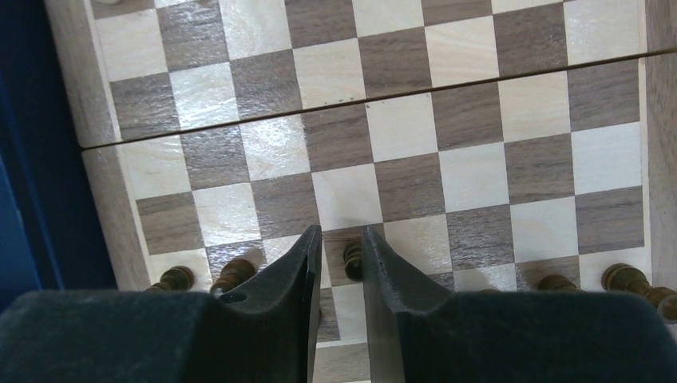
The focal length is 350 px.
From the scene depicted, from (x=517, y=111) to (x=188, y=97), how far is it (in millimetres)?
155

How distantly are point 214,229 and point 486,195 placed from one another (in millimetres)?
135

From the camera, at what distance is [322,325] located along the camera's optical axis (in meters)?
0.180

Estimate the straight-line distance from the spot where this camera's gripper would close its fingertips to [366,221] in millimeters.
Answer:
24

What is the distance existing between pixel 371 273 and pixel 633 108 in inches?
5.78

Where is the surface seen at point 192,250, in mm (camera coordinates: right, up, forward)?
(-79, -28, 178)

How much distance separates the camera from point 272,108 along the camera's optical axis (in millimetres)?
165

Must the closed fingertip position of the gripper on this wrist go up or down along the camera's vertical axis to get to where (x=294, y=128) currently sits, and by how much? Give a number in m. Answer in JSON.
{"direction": "up", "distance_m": 0.048}

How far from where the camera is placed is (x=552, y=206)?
16.4 cm

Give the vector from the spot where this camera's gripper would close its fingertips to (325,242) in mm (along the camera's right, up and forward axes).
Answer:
(-8, -8, 23)

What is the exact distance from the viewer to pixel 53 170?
158 millimetres

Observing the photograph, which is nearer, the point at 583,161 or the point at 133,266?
the point at 583,161

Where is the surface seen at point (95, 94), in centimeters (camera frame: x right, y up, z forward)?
(-12.3, 5.1, 16.9)

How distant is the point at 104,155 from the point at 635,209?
26.0 cm

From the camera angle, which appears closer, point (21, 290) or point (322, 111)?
point (322, 111)

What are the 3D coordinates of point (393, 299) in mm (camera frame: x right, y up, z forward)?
(10, -21, 71)

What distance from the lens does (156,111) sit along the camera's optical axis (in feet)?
0.551

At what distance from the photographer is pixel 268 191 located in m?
0.171

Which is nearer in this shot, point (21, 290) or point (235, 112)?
point (235, 112)

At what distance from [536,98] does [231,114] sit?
0.143 m

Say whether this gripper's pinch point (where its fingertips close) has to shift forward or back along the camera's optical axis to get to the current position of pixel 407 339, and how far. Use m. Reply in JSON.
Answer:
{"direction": "back", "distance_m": 0.100}

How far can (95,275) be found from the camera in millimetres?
172

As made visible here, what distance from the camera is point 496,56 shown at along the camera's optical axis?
0.511 feet

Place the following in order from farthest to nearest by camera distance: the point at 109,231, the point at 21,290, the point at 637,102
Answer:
1. the point at 21,290
2. the point at 109,231
3. the point at 637,102

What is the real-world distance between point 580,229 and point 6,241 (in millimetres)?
322

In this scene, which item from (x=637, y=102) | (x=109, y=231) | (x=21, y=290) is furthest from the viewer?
(x=21, y=290)

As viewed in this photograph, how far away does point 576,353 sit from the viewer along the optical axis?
0.100 feet
